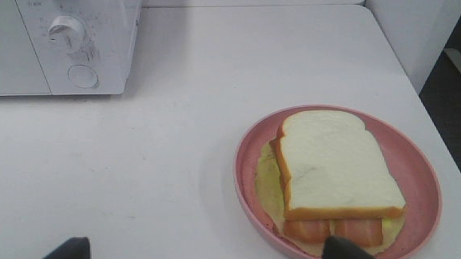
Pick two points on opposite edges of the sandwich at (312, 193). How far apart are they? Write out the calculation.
Real size: about 12.7 cm
Endpoints: (268, 215), (384, 160)
Size in pixels = sqrt((384 - 268)^2 + (215 - 160)^2) = 128 px
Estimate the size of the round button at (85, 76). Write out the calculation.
Real size: about 3.6 cm
Endpoints: (68, 76), (97, 76)
Size in pixels = 97 - 68 = 29 px
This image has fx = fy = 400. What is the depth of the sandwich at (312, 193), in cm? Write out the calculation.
Depth = focal length * real size / size in pixels = 400 * 12.7 / 128 = 39.7 cm
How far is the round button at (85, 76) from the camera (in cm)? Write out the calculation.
Depth = focal length * real size / size in pixels = 400 * 3.6 / 29 = 49.7 cm
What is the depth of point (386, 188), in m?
0.378
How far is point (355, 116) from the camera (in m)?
0.440
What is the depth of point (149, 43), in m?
0.622
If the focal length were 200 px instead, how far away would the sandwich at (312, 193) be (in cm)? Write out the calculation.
Depth = focal length * real size / size in pixels = 200 * 12.7 / 128 = 19.8 cm
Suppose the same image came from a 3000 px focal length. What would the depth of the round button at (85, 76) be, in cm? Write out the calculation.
Depth = focal length * real size / size in pixels = 3000 * 3.6 / 29 = 372.4 cm
